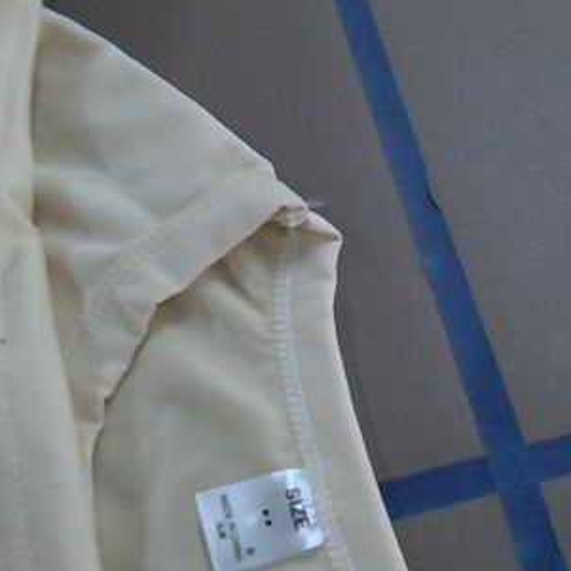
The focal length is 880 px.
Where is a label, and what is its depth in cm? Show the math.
Position in the image: (260, 520)
Edge pixels: (205, 536), (313, 507)
Size in the image = sqrt((313 - 205)^2 + (536 - 507)^2) = 112 px
Actual size ≈ 2.5 cm
Depth = focal length * actual size / size in the image = 880 * 2.5 / 112 = 19.6 cm
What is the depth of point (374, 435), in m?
0.215
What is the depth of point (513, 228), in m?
0.238
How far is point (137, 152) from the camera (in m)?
0.259
